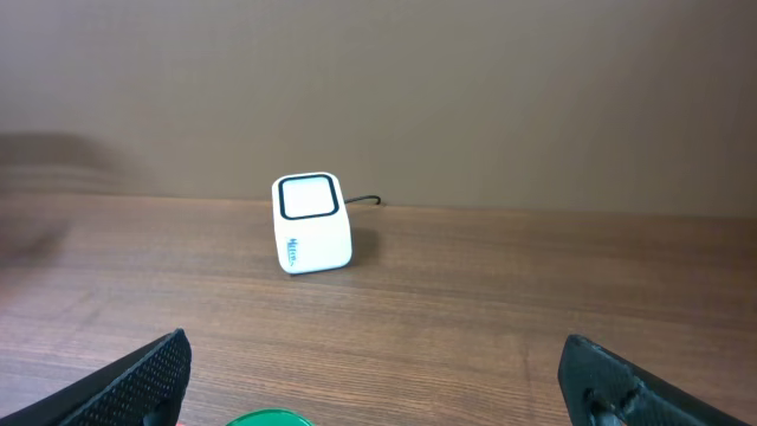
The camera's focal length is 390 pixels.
the white scanner width (inches): 3.4
the white scanner z distance from camera (inches): 18.4
